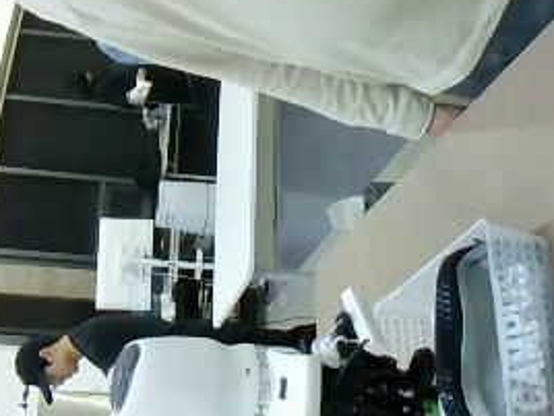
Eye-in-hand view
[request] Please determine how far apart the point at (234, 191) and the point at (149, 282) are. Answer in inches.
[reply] 112.2
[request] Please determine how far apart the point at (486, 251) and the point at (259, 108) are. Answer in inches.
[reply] 62.5
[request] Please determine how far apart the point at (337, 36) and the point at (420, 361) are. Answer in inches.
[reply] 14.2
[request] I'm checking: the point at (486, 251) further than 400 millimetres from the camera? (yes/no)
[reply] yes
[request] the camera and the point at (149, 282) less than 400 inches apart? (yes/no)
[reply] yes
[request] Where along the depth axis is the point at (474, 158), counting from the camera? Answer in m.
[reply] 0.838
